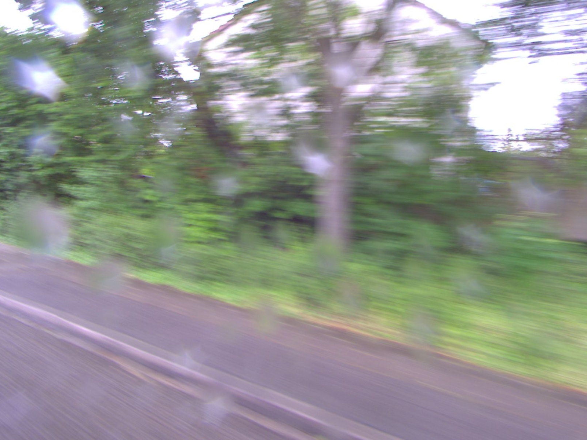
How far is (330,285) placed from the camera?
5609 mm

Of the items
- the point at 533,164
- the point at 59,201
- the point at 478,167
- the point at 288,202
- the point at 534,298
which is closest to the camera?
the point at 534,298

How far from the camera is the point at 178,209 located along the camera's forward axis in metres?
7.72

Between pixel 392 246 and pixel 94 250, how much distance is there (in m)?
6.12

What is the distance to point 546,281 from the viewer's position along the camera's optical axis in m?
5.18

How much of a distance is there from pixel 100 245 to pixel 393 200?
230 inches

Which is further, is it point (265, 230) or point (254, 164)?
point (265, 230)

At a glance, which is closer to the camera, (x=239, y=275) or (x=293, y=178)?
(x=239, y=275)

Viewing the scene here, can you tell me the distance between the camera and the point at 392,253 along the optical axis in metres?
6.53

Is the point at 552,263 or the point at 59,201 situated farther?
the point at 59,201

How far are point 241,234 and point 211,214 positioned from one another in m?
1.69

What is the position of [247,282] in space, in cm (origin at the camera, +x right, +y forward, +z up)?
(-76, 599, -101)

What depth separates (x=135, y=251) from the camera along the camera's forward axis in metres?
7.10

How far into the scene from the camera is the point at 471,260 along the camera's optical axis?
18.7 feet

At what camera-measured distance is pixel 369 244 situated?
714 centimetres

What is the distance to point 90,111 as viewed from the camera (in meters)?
7.37

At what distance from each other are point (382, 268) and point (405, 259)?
0.44 meters

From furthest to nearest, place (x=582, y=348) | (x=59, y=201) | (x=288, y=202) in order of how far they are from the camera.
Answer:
(x=59, y=201) > (x=288, y=202) > (x=582, y=348)

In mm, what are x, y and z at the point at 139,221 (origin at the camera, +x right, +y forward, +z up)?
(-3405, 7938, -32)

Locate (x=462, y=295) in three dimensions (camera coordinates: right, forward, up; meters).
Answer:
(2.79, 6.00, -1.21)

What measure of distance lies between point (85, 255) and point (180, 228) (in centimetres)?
236

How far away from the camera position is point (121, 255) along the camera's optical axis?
7251 mm

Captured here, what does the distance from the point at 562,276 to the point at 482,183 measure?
198 cm
